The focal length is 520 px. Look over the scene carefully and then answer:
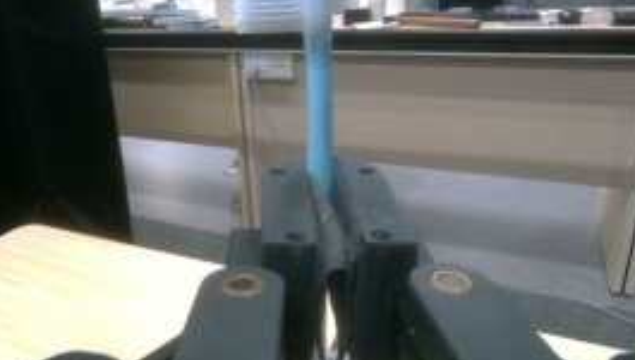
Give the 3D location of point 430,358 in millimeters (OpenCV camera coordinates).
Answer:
(14, 22, 67)

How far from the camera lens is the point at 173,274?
532mm

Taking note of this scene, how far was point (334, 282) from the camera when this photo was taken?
0.084 m

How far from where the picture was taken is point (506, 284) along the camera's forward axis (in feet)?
5.449

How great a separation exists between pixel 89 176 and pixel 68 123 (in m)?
0.161

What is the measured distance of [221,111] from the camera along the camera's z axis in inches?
70.36

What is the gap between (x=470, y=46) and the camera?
3.427 feet

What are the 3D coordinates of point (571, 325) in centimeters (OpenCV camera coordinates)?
(68.5, 39.3, 148.8)

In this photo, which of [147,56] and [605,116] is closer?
[605,116]

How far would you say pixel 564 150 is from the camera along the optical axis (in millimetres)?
1470

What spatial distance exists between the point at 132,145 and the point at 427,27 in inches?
89.31

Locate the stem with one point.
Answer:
(317,58)

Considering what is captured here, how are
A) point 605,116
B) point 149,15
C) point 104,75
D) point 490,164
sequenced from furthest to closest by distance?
point 149,15, point 490,164, point 605,116, point 104,75

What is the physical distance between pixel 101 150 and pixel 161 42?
359 mm

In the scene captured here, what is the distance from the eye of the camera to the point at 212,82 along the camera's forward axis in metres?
1.753

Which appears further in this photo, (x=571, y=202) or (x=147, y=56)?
(x=571, y=202)

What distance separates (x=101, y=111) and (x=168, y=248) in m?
0.707

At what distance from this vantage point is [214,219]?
6.905 feet
